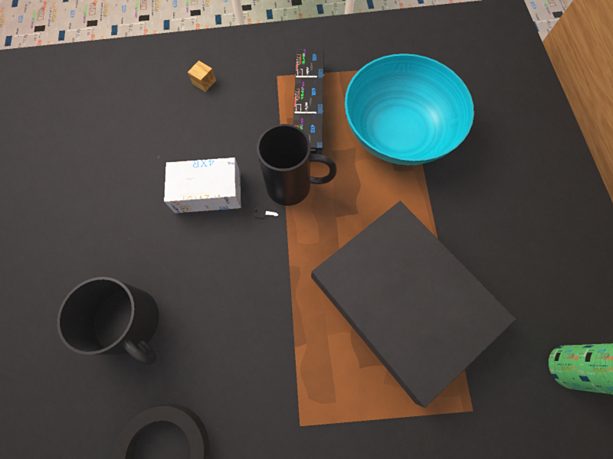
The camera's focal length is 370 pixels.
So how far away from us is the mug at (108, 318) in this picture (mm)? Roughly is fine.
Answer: About 498 mm from the camera.
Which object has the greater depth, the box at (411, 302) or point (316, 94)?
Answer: That would be point (316, 94).
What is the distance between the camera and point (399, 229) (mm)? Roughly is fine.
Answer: It's about 496 mm away.
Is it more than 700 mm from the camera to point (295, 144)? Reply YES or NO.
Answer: NO.
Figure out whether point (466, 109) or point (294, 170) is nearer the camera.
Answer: It's point (294, 170).
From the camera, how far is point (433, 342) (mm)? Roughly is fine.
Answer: The depth is 448 mm.
